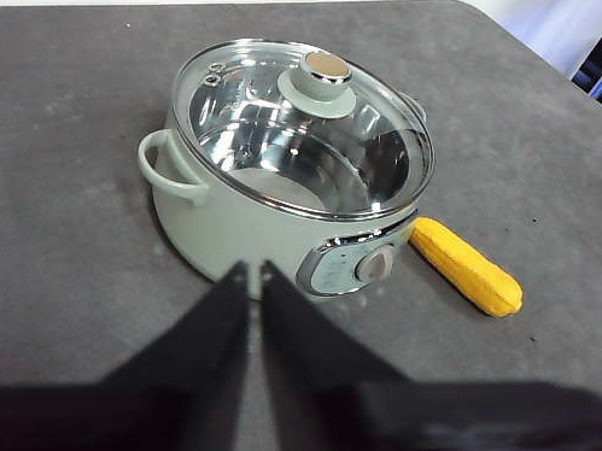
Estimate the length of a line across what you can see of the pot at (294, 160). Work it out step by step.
True span ≈ 22.0 cm
Edges: (166, 119), (410, 227)
Span in pixels = √((410 - 166)² + (227 - 119)²) = 267 px
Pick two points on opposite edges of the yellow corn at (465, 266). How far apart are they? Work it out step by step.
True span ≈ 4.1 cm
Edges: (454, 282), (478, 250)
Span in pixels = √((478 - 454)² + (282 - 250)²) = 40 px
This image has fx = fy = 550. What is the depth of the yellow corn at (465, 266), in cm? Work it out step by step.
Depth = focal length × true span / span in pixels = 550 × 4.1 / 40 = 56.4 cm
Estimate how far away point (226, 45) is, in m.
0.530
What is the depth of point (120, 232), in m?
0.519
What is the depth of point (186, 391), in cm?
7.0
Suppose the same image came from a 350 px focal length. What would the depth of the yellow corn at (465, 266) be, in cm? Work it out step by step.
Depth = focal length × true span / span in pixels = 350 × 4.1 / 40 = 35.9 cm
